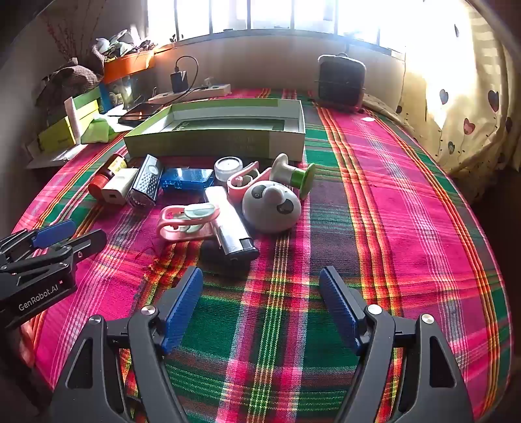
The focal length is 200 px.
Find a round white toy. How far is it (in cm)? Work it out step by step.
Pixel: (272, 209)
Endpoints: (250, 186), (290, 227)
Apparent span = √((290 - 250)² + (227 - 186)²) = 57 px
True span ≈ 4.3 cm
Depth = focal length · true span / apparent span = 200 · 4.3 / 57 = 15.1 cm
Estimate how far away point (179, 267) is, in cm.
12.6
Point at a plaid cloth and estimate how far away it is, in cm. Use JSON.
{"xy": [261, 353], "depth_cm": 8.9}
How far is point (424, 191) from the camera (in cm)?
18.3
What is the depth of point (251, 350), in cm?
9.0
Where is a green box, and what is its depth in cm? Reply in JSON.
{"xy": [272, 131], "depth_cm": 19.1}
